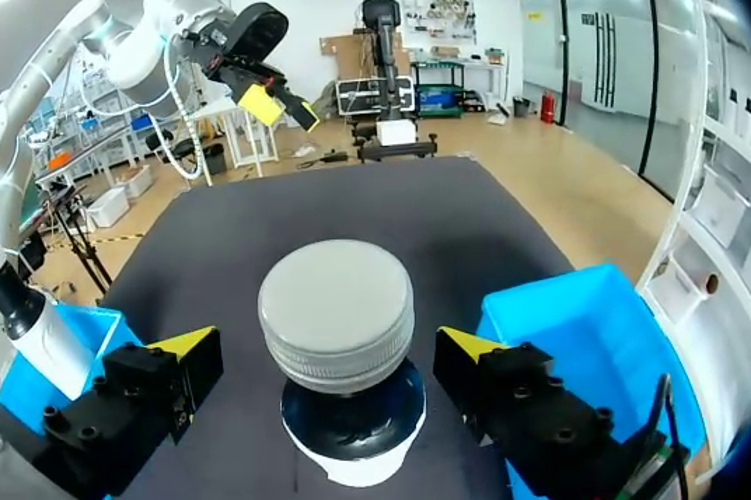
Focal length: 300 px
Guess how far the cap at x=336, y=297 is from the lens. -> 7.2 cm
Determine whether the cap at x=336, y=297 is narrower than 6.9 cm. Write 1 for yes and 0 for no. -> 1
